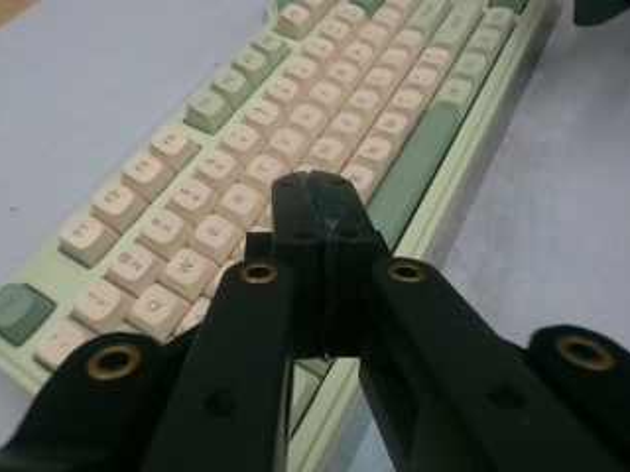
> Find the spacebar. Give the pixel, then the depth in centimeters.
x=418, y=164, 19.1 cm
> So which is further, the spot at pixel x=380, y=168 or the spot at pixel x=436, y=445?
The spot at pixel x=380, y=168.
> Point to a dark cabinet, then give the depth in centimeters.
I can't see the dark cabinet here.
> How far is the spot at pixel x=93, y=113 from where the picture was taken?
About 26.7 cm.
